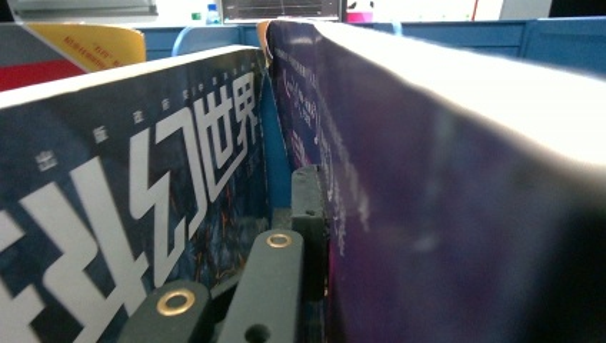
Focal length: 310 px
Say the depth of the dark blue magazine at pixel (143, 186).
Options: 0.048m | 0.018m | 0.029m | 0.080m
0.080m
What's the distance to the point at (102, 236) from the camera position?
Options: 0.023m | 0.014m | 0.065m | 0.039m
0.065m
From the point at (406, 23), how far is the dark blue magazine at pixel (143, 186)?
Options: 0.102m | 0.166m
0.166m
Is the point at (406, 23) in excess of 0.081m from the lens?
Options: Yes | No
Yes
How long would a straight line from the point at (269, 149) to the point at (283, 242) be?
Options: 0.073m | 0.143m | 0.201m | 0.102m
0.143m
